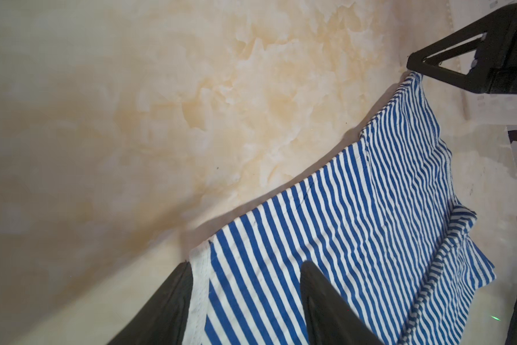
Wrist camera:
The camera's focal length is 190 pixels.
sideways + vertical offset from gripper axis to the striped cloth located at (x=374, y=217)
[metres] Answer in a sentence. Aligning the claw with the striped cloth located at (x=374, y=217) in the gripper's frame takes 0.141 m to the right and 0.049 m down.
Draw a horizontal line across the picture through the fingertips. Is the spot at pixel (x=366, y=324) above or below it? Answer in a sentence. The spot at pixel (x=366, y=324) appears below the fingertips in the picture.
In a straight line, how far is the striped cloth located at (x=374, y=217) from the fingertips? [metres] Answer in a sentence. The striped cloth located at (x=374, y=217) lies roughly 0.179 m from the fingertips.
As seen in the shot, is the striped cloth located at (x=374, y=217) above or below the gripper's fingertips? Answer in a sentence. In the shot, the striped cloth located at (x=374, y=217) is above the gripper's fingertips.
